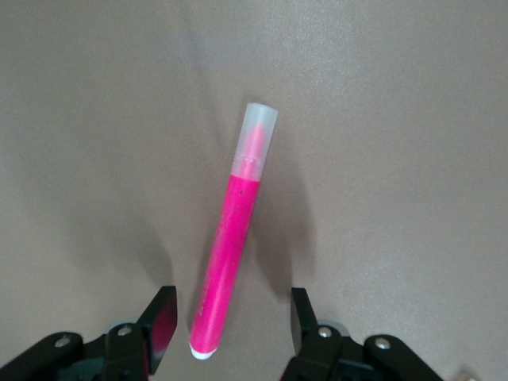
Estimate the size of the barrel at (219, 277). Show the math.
Real size ≈ 9.3 cm
Endpoints: (199, 359), (244, 180)
Apparent size = √((244 - 199)² + (359 - 180)²) = 185 px
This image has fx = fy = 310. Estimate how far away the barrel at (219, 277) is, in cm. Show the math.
Depth = focal length · real size / apparent size = 310 · 9.3 / 185 = 15.6 cm
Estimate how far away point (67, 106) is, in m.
0.157
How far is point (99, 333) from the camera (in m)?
0.172
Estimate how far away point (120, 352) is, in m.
0.101
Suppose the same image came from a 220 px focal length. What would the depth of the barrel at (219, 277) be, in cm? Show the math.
Depth = focal length · real size / apparent size = 220 · 9.3 / 185 = 11.1 cm
